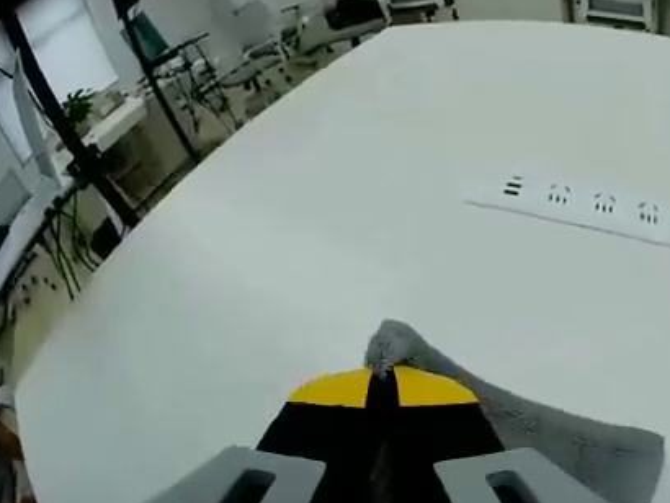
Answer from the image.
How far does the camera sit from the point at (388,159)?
374 mm
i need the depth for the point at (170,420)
248 mm
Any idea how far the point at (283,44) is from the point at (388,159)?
3091 mm
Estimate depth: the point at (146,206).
2476 mm
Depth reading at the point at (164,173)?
2637 mm
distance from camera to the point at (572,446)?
127 mm
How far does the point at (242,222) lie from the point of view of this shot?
393 mm
